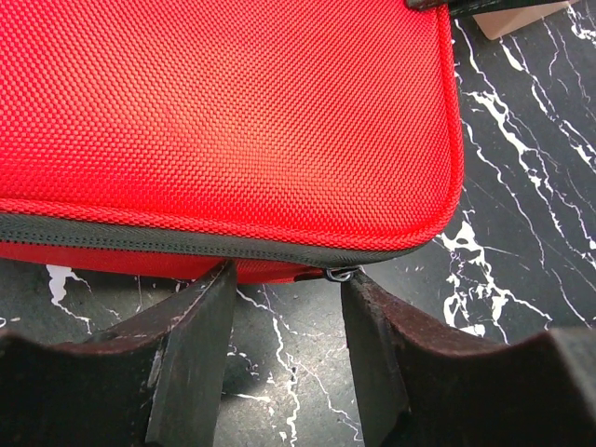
Euclidean distance the spot at pixel (277, 393) to the kit at (233, 113)	15.0 cm
estimated depth of the kit at (233, 113)	11.2 cm
straight-line distance the spot at pixel (308, 158) to the spot at pixel (94, 155)	6.1 cm
depth to the spot at pixel (387, 190)	12.1 cm
Distance (the spot at pixel (206, 97), the spot at pixel (62, 48))	4.2 cm
the spot at pixel (62, 48) depth	10.3 cm
the spot at pixel (94, 155) distance to camera	9.8 cm
